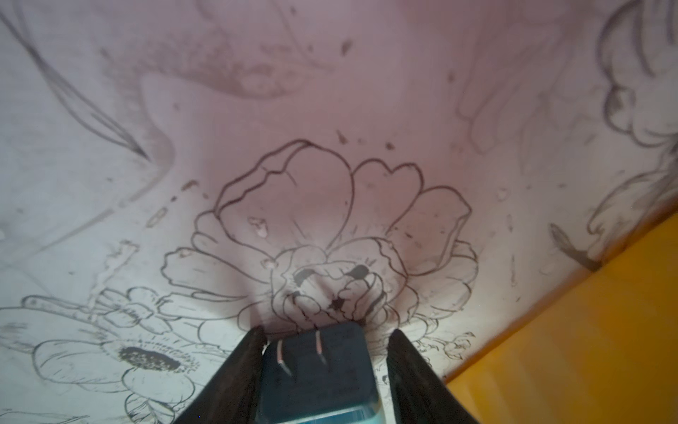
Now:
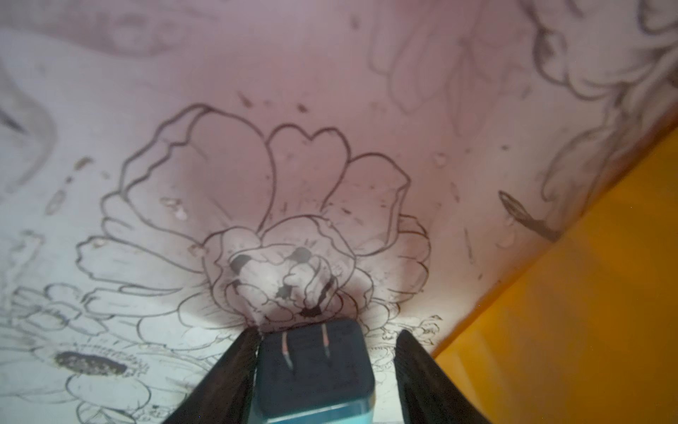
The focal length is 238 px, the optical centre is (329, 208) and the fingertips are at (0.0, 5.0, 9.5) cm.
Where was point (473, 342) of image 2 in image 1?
[504, 359]
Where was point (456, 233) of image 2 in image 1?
[504, 258]
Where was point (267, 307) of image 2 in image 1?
[318, 317]
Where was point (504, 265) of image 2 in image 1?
[542, 290]
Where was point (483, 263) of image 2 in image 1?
[523, 287]
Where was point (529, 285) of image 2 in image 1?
[564, 310]
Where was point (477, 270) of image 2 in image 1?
[517, 293]
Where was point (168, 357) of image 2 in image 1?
[219, 357]
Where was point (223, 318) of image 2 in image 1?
[277, 325]
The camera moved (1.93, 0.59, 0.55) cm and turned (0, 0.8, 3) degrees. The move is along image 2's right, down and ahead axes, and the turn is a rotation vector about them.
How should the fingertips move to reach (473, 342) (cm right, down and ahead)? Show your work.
Match in image 1: (504, 359)
Lens distortion: small
Without the rotation = (504, 359) rotated by (0, -0.8, -3) degrees = (506, 348)
Shift in x = 506 − 473 = 33 px
Pixels from centre = 506 − 329 = 177 px
Depth = (focal length × move right − pixels from centre × move ahead) / shift = (238 × 1.93 − 177 × 0.55) / 33 = (459.34 − 97.35) / 33 = 361.99 / 33 = 11.0 cm
Right of the camera ≈ 6.7 cm
Down from the camera ≈ 5.8 cm
From the fingertips = (right, down, depth) − fingertips = (6.7, 5.8, 11.0) − (0.0, 5.0, 9.5) = (6.7, 0.8, 1.5) cm
Between the fingers? no
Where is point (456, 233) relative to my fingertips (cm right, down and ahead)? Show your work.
Match in image 1: (504, 258)
Lens distortion: small
Without the rotation = (504, 258) rotated by (0, -0.8, -3) degrees = (501, 248)
Shift in x = 501 − 456 = 45 px
Pixels from centre = 501 − 329 = 172 px
Depth = (focal length × move right − pixels from centre × move ahead) / shift = (238 × 1.93 − 172 × 0.55) / 45 = (459.34 − 94.6) / 45 = 364.74 / 45 = 8.1 cm
Right of the camera = (x − centre x) × depth / focal length = (456 − 329) × 8.1 / 238 = 4.3 cm
Down from the camera = (y − centre y) × depth / focal length = (233 − 208) × 8.1 / 238 = 0.9 cm
From the fingertips = (right, down, depth) − fingertips = (4.3, 0.9, 8.1) − (0.0, 5.0, 9.5) = (4.3, -4.1, -1.4) cm
Between the fingers? no
